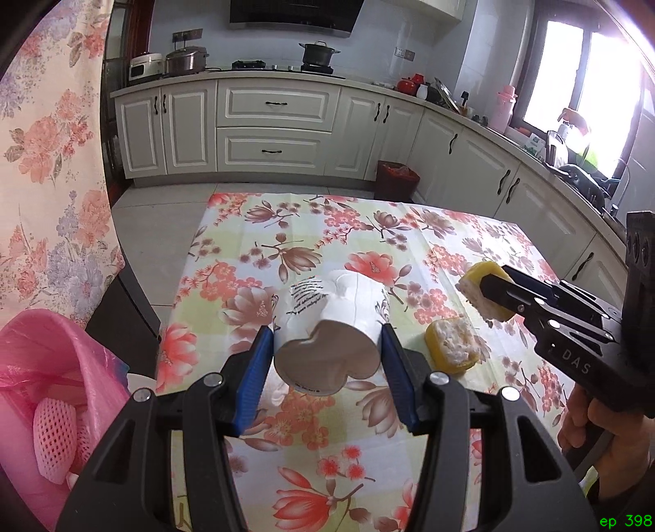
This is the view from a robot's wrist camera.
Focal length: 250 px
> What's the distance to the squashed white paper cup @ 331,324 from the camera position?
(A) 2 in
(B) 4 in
(B) 4 in
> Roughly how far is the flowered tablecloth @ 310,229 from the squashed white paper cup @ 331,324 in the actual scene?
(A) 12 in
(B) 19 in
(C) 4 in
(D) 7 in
(A) 12 in
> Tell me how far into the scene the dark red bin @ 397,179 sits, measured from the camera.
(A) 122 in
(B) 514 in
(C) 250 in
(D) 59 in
(D) 59 in
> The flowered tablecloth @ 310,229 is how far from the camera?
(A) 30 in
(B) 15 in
(B) 15 in
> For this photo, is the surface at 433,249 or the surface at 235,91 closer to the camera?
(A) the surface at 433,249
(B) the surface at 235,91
(A) the surface at 433,249
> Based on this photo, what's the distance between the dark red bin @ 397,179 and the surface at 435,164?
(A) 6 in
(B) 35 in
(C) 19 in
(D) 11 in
(D) 11 in
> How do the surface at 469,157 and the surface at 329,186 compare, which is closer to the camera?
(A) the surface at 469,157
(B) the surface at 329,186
(A) the surface at 469,157
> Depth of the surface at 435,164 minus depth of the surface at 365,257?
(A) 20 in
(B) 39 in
(B) 39 in
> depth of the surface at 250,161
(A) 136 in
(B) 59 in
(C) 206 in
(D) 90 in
(B) 59 in
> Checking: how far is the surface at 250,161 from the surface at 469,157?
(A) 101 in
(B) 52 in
(B) 52 in
